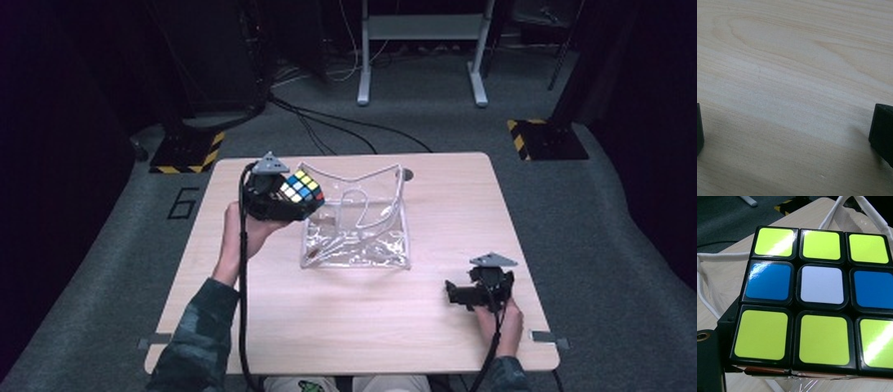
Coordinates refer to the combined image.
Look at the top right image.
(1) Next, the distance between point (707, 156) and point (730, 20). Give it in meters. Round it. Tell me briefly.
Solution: 0.11m or so.
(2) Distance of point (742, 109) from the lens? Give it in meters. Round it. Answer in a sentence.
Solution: I'd say 0.10m.
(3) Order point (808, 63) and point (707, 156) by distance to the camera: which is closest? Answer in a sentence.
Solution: I'd say point (707, 156).
